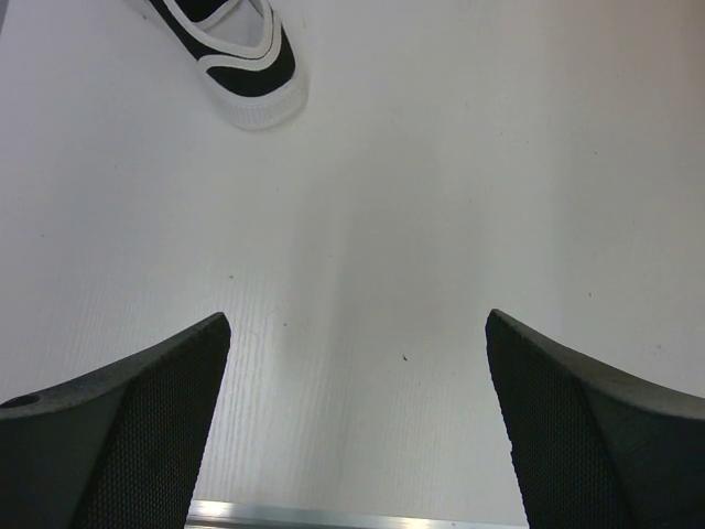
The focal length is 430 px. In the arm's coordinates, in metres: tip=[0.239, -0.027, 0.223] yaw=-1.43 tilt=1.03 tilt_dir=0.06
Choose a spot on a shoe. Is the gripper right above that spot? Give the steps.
Shoe: at (248, 54)
Spot straight below the gripper: (321, 326)
Offset right in the image: about -0.057 m
Offset up in the image: about 0.189 m
Image right, in the arm's axes = (cos(yaw), sin(yaw)) = (cos(-1.43), sin(-1.43)) = (0.140, -0.990)
Image up, in the arm's axes = (-sin(yaw), cos(yaw)) = (0.990, 0.140)
Move = offset right * image right + offset up * image up = -0.057 * (0.140, -0.990) + 0.189 * (0.990, 0.140) = (0.179, 0.083) m
New position = tip + move = (0.239, -0.027) + (0.179, 0.083) = (0.418, 0.056) m
Length of the move = sqrt(0.179^2 + 0.083^2) = 0.197 m
Lined up (within 0.02 m)? 0.197 >= 0.02, so no
